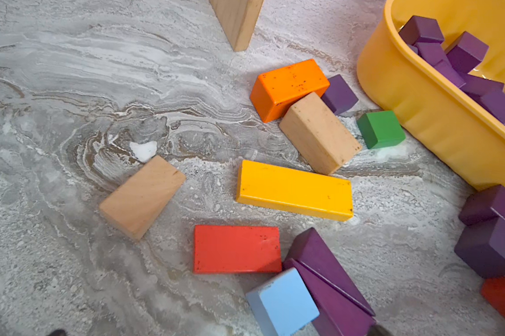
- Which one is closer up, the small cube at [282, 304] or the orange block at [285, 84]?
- The small cube is closest.
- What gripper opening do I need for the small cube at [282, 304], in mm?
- That'd be about 36 mm.
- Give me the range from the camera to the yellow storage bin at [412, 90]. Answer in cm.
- Somewhere near 25.4 cm.
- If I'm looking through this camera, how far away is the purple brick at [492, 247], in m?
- Around 0.224 m.
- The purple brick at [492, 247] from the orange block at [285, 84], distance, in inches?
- About 7.7 in, straight-line.
